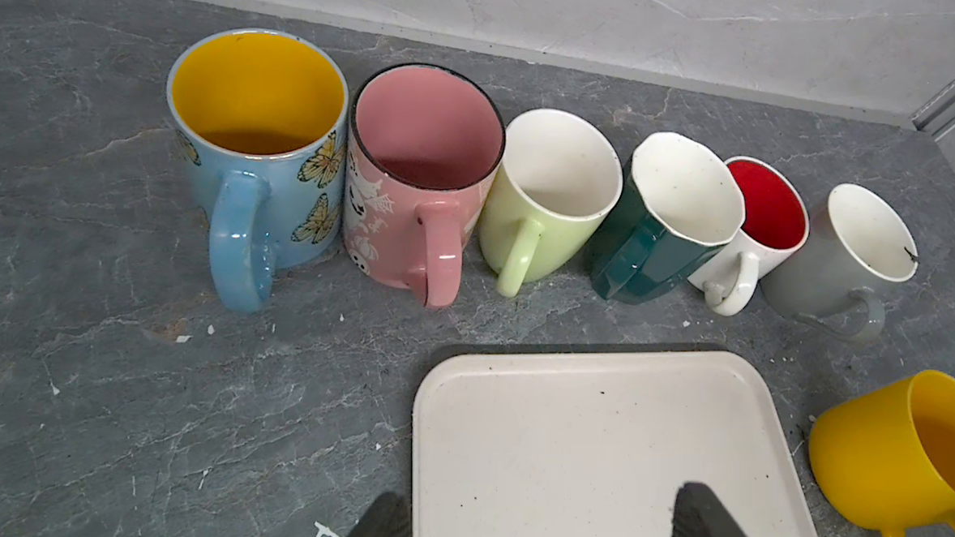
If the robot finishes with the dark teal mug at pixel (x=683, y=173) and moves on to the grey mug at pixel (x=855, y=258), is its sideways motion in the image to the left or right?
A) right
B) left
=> A) right
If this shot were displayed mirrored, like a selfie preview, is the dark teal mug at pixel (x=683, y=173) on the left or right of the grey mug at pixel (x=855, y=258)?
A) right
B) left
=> A) right
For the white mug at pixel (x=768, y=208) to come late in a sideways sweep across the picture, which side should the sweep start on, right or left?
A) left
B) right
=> A) left
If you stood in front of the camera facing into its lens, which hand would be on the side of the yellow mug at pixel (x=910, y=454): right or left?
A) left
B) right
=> A) left
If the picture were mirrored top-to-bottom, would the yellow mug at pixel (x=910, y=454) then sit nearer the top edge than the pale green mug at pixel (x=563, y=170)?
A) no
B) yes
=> B) yes
